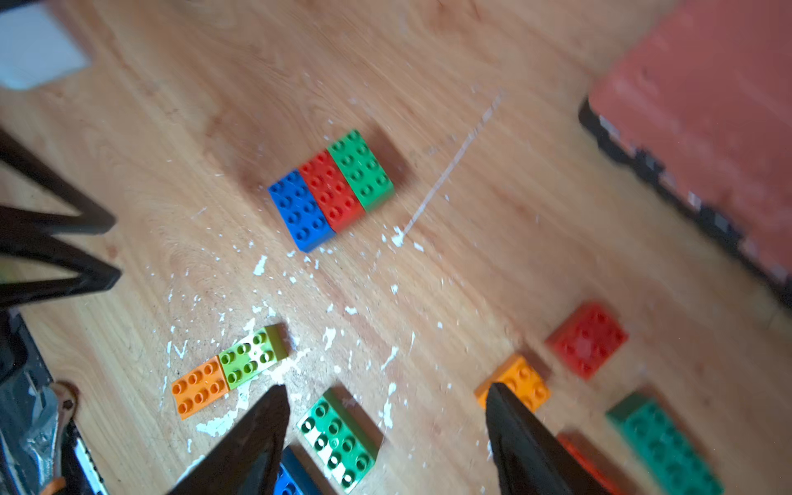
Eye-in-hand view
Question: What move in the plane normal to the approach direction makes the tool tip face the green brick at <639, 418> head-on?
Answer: Right: 0.182 m / down: 0.110 m.

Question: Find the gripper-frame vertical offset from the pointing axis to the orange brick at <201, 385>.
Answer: Down: 0.128 m.

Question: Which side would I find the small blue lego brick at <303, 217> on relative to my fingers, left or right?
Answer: Left.

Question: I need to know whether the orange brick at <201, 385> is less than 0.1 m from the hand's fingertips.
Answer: No.

